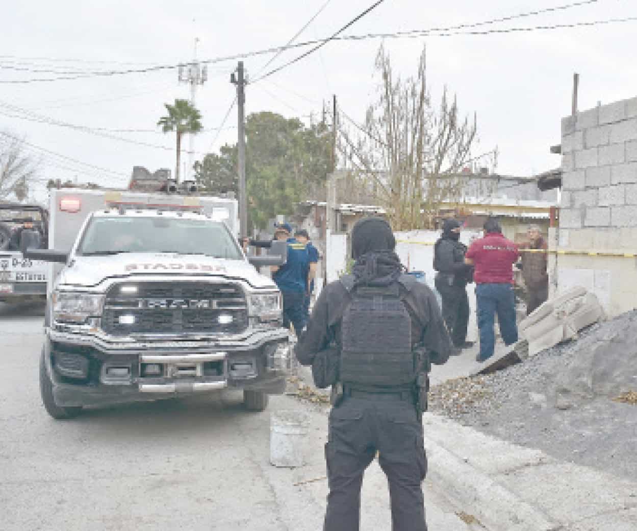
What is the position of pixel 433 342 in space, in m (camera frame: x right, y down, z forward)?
(0.57, 0.38, 3.32)

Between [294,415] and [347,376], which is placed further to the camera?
[294,415]

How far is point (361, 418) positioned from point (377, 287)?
62 cm

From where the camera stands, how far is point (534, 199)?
103 feet

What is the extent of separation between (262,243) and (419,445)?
500cm

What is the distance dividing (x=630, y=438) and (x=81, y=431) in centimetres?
433

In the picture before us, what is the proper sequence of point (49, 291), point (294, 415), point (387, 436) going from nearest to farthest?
point (387, 436) < point (294, 415) < point (49, 291)

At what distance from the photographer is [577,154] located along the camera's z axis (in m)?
7.56

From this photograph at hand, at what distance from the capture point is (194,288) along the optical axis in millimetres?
5465

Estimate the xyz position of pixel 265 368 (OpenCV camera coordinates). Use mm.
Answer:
(-441, 858, 5590)

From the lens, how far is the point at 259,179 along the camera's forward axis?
39625 mm

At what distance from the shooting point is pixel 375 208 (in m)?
22.3

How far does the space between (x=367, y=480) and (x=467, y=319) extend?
4.76 meters

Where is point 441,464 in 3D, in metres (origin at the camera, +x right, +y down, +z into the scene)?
(0.87, 1.40, 4.74)

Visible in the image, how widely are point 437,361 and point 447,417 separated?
273 cm

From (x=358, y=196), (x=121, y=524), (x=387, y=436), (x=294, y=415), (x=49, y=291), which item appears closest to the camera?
(x=387, y=436)

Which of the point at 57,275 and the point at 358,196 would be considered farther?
the point at 358,196

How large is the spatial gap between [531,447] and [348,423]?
2451mm

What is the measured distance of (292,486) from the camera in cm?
454

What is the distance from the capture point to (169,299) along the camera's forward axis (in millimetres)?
5391

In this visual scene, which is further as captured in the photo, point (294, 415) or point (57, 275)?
point (57, 275)

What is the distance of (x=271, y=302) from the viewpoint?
5.80 metres

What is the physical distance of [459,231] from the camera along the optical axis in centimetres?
895
